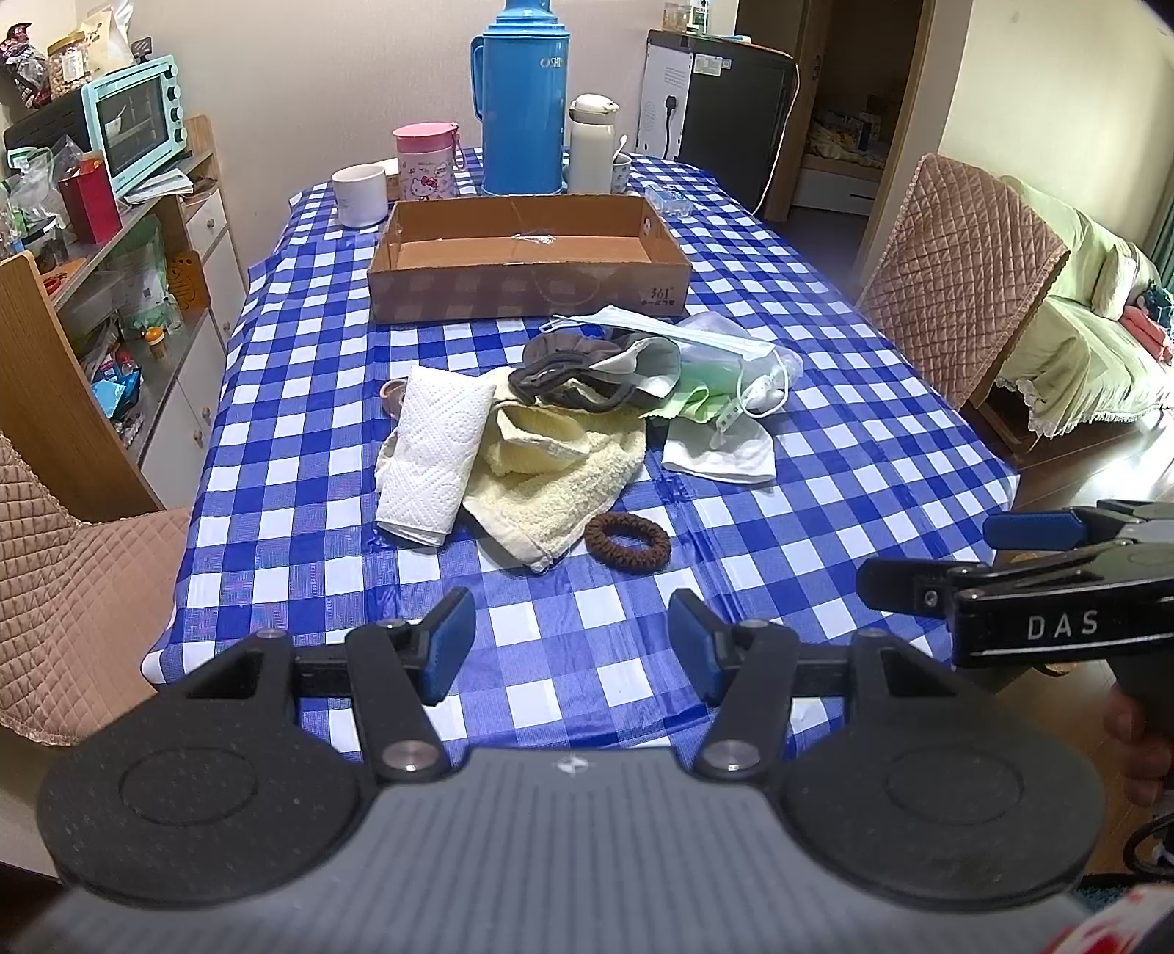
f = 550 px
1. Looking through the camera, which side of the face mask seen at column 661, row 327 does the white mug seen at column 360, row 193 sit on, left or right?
left
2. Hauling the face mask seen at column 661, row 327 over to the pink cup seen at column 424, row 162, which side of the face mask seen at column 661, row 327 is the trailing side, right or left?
right
